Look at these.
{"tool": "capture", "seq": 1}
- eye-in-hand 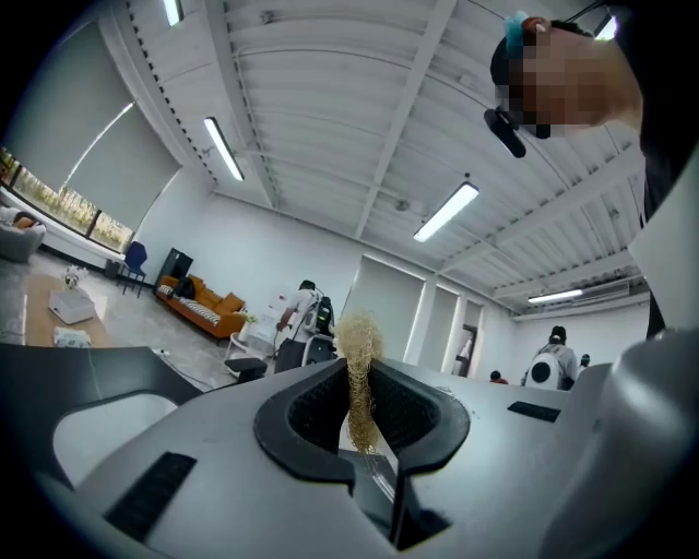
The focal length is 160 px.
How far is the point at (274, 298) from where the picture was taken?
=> 2.66 meters
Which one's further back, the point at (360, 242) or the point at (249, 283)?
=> the point at (360, 242)
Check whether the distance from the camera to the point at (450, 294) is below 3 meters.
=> no
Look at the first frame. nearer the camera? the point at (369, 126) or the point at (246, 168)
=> the point at (369, 126)
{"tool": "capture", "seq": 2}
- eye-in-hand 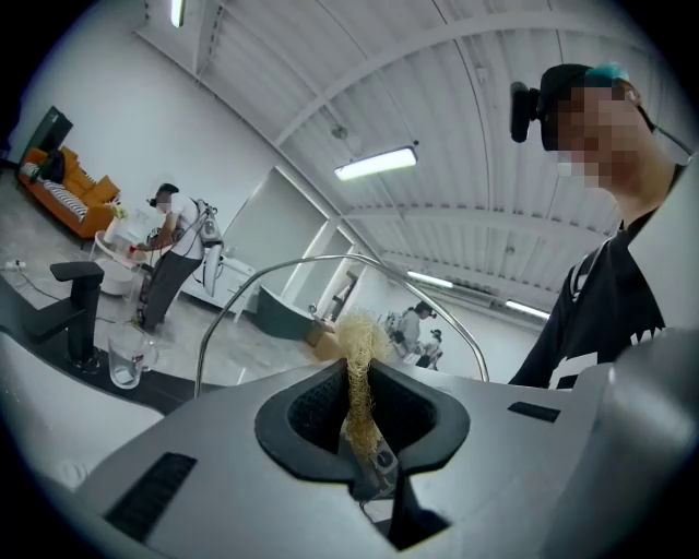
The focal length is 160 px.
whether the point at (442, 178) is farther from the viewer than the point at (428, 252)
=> no
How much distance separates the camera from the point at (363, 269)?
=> 4.91 meters
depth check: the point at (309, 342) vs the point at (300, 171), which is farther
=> the point at (309, 342)
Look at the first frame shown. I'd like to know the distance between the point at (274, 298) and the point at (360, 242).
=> 2.04 meters
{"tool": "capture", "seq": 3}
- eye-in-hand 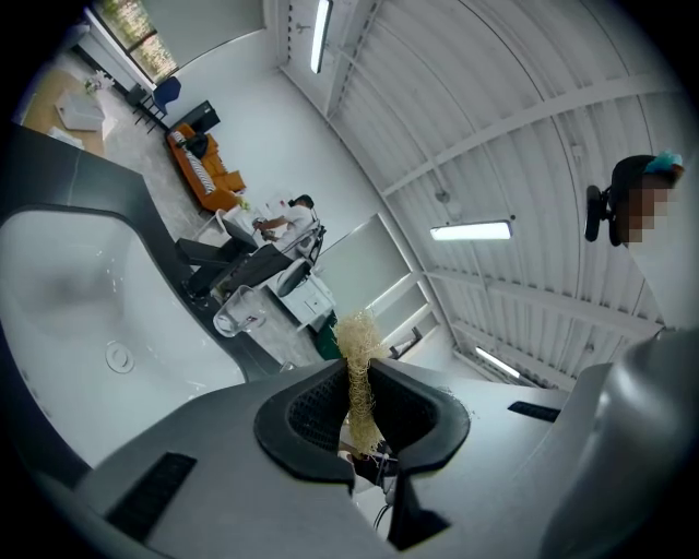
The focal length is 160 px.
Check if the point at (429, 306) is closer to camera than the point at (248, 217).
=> no
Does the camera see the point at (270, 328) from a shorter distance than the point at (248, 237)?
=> no
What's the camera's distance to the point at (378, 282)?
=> 3.54 meters
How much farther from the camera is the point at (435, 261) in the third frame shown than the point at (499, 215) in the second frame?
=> 1.71 meters
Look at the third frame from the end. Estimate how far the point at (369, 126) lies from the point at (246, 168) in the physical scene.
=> 2.43 meters
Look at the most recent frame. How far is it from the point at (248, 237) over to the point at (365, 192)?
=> 3.20 meters
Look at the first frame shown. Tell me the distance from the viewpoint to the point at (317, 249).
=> 3.26 meters
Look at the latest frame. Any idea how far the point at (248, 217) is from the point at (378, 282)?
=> 2.71 meters
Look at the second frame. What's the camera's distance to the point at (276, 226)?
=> 2.83 meters
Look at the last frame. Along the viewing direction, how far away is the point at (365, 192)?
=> 3.04 meters
